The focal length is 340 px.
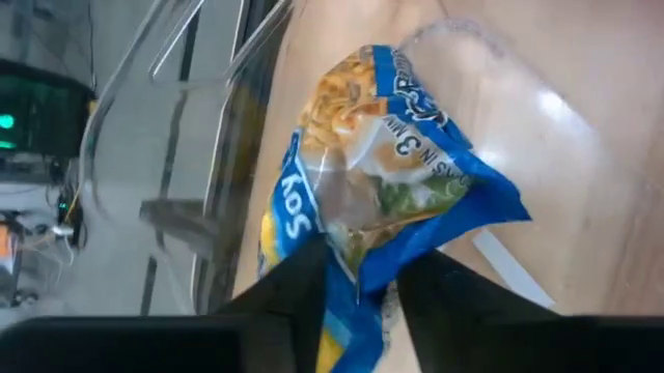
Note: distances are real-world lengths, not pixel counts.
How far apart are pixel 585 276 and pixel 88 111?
2684mm

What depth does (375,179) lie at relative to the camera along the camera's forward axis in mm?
91

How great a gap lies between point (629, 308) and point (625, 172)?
50 millimetres

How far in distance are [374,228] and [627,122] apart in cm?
11.4

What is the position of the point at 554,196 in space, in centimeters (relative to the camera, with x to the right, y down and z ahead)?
(9.0, 0.3, 13.6)

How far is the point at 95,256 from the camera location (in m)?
2.087

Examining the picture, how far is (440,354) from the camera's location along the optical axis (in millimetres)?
73

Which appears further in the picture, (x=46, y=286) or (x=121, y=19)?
(x=46, y=286)

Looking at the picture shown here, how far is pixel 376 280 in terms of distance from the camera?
0.085 meters

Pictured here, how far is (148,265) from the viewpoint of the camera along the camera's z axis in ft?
5.869

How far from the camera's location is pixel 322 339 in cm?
9.0

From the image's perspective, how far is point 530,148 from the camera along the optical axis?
141 mm

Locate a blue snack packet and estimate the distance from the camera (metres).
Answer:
[384,197], 0.089 metres

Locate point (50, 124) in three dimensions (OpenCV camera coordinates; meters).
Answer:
(-1.729, -0.396, 2.022)

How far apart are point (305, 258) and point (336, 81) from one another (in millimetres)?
60

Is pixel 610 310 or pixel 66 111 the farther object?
pixel 66 111

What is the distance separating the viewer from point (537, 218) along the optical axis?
13.8cm

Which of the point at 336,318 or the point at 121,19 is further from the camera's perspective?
the point at 121,19
